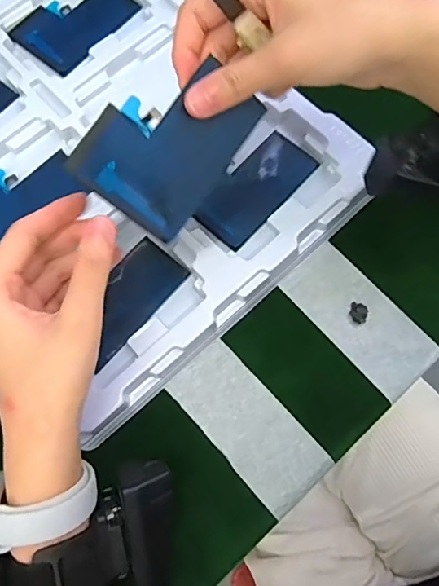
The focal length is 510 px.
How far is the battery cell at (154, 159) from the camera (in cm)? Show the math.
Endpoints: (254, 97), (155, 238)
Actual span ≈ 8.7 cm
Span in pixels = √((254 − 155)² + (238 − 97)²) = 172 px
Depth = focal length × actual span / span in pixels = 510 × 8.7 / 172 = 25.8 cm
